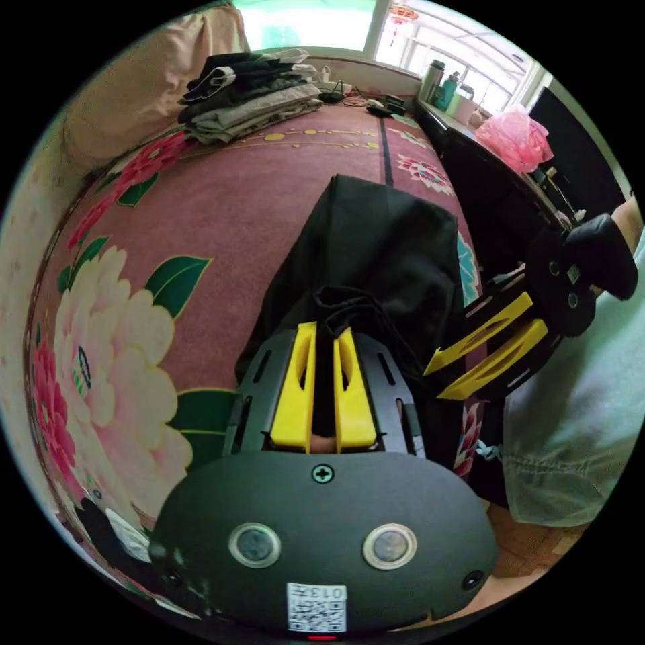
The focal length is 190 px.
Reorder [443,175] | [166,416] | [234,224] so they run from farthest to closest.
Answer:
[443,175]
[234,224]
[166,416]

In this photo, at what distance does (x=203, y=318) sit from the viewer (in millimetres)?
203

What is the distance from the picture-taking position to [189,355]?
192 millimetres

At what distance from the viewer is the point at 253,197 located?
25.3 cm

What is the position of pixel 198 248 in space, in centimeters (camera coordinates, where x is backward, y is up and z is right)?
(-22.5, 11.5, -18.3)

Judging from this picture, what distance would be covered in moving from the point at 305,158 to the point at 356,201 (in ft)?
0.649

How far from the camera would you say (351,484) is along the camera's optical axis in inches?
1.68

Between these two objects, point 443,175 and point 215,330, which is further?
point 443,175

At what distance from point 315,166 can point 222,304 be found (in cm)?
30.4

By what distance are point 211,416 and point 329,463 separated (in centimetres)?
19.3

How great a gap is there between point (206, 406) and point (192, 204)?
13.08 inches

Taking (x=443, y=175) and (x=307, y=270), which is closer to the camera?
(x=307, y=270)

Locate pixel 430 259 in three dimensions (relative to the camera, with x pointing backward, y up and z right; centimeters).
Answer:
(-22.2, 9.3, 14.2)

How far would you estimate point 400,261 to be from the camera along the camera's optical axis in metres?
0.213

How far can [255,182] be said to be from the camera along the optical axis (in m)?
0.263

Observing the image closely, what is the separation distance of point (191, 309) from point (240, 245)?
107 mm

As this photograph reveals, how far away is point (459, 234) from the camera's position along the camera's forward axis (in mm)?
286

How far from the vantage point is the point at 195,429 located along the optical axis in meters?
0.173

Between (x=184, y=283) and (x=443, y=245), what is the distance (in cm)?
37.0

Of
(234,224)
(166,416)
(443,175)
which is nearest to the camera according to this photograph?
(166,416)

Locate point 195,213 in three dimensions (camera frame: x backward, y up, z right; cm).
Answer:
(-24.2, 19.4, -21.9)

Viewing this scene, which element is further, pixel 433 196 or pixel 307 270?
pixel 433 196

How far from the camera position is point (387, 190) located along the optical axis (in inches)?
9.06
